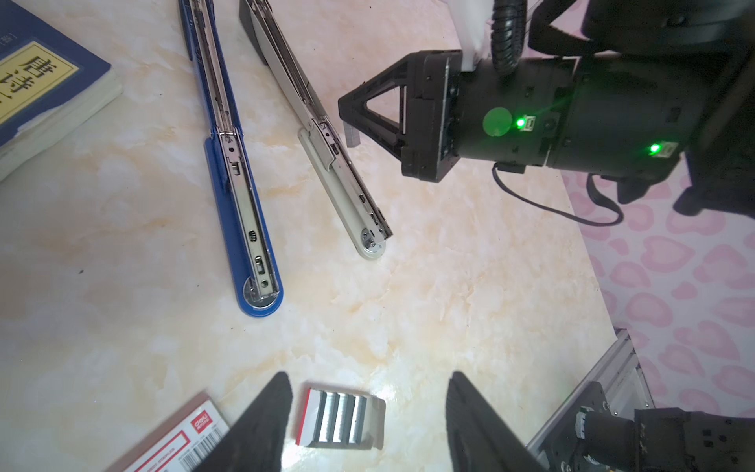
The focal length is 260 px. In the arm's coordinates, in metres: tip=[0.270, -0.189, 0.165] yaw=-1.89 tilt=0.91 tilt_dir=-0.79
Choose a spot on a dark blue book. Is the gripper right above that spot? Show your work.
Dark blue book: pixel (59, 82)
Where the gripper would land: (269, 354)
Offset right in the picture ~ -0.161 m
Offset up in the picture ~ 0.168 m
Picture right, in the arm's axes = (cos(yaw), sin(yaw)) = (cos(-1.89), sin(-1.89)) = (-0.314, -0.949)
Picture up, in the arm's axes = (-sin(yaw), cos(yaw)) = (0.949, -0.314)
Move = offset right * picture right + offset up * picture up = -0.161 * (-0.314, -0.949) + 0.168 * (0.949, -0.314) = (0.210, 0.100) m
Goal = tip + move = (0.270, -0.189) + (0.210, 0.100) = (0.480, -0.089) m
Length of the move = sqrt(0.210**2 + 0.100**2) = 0.233 m
Lined up (within 0.02 m)? 0.233 >= 0.02, so no
